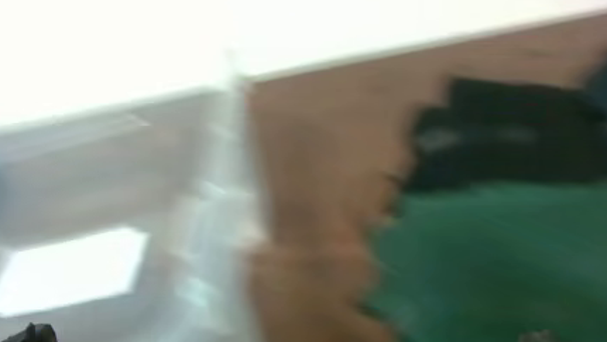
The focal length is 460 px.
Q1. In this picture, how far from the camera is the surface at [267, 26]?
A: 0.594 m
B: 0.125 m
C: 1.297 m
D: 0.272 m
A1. A

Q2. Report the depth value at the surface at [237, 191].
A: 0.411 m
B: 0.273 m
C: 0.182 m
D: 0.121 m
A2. A

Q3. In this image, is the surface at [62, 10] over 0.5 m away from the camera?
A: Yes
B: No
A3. A

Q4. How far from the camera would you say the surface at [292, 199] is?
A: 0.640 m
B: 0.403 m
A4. B

